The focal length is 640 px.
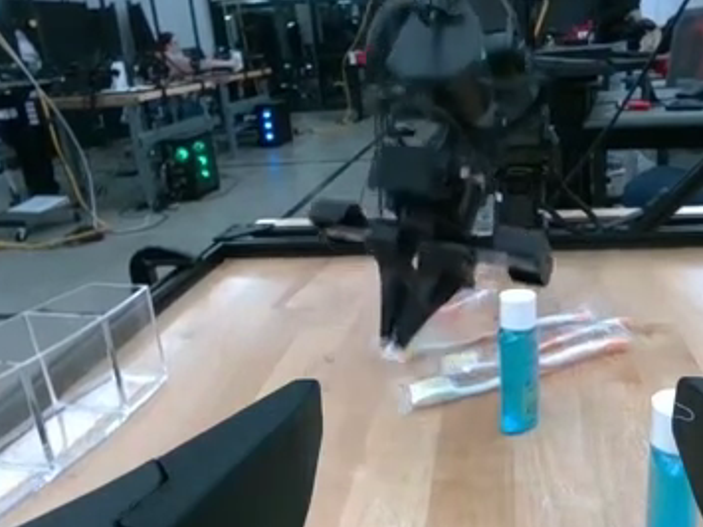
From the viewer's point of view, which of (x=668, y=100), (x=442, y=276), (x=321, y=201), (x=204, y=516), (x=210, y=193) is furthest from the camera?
(x=210, y=193)

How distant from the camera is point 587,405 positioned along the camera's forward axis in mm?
413

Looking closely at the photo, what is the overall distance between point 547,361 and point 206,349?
290mm

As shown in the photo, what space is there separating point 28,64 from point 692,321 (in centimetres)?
416.9

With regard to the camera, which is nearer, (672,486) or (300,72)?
(672,486)

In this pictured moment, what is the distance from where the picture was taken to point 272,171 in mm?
4496

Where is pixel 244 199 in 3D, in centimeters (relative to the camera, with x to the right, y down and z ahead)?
(-66.0, -40.3, 419.2)

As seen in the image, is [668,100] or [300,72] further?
[300,72]

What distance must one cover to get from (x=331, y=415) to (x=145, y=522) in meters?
0.388

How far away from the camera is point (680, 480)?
0.811ft

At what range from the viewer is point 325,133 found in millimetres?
4867

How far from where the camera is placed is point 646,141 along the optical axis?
4.014ft

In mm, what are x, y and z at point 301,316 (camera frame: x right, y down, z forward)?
(-45, 50, 615)

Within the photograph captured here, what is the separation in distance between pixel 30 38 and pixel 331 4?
1.939 meters

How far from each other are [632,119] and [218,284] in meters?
0.919

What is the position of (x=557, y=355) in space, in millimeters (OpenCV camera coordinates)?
(158, 70, 473)

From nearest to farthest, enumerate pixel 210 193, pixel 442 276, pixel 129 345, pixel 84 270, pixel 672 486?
pixel 672 486, pixel 442 276, pixel 129 345, pixel 84 270, pixel 210 193

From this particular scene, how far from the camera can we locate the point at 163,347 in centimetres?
58.2

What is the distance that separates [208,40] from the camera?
477.2 centimetres

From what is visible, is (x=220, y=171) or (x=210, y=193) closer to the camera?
(x=210, y=193)

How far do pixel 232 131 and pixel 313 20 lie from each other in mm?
996

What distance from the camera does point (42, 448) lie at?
44.8 cm

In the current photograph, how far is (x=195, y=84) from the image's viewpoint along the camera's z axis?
4.044m
